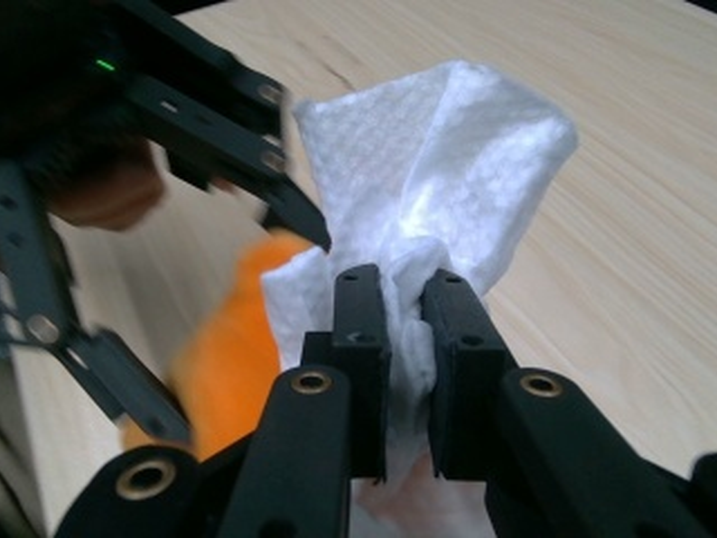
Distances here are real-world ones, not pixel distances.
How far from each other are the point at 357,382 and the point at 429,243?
0.131 ft

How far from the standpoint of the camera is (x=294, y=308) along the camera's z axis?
0.316 ft

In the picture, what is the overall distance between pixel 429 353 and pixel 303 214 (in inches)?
2.41

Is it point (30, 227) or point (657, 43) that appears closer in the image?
point (30, 227)

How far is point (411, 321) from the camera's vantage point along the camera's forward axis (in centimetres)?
9.3

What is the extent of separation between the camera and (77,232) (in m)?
0.283

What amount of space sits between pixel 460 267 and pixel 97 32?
0.117m

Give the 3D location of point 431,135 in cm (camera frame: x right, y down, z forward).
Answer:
(1.8, -3.4, 12.3)

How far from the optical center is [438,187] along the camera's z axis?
0.121m

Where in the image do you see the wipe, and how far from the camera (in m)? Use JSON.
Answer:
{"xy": [435, 158], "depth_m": 0.123}

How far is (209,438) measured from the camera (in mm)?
96

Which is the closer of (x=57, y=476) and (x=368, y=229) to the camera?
(x=368, y=229)

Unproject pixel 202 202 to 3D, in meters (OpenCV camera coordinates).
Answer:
(-0.096, -0.041, 0.298)

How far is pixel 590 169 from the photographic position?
1.027 feet

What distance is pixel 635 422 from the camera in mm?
212

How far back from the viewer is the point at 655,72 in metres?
0.381

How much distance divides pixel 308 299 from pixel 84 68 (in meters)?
0.093
